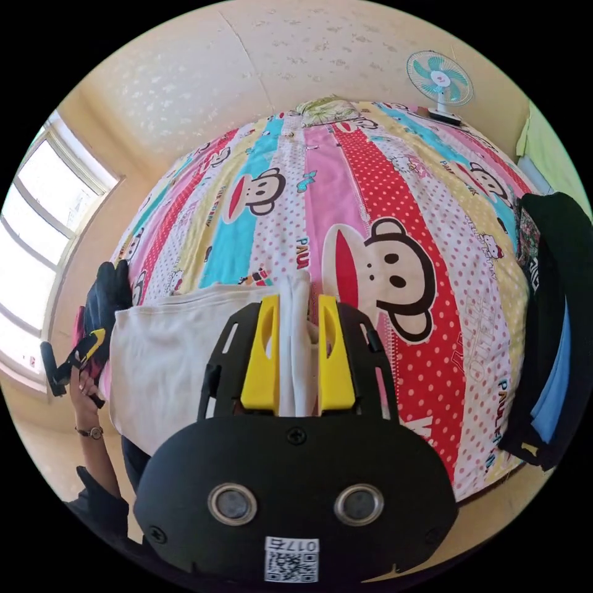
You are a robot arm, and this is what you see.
3D distance between the point at (421, 314) and the point at (309, 193): 30.9 cm
depth margin the point at (193, 276) over the point at (421, 314): 13.7 cm
the point at (312, 280) observed depth: 24.8 cm
distance from camera to the point at (256, 378): 6.7 cm
the point at (446, 298)/the point at (199, 220) closer to camera: The point at (446, 298)
true distance the point at (256, 378) to the point at (199, 220): 49.1 cm
the point at (309, 193) range from camera: 32.4 cm
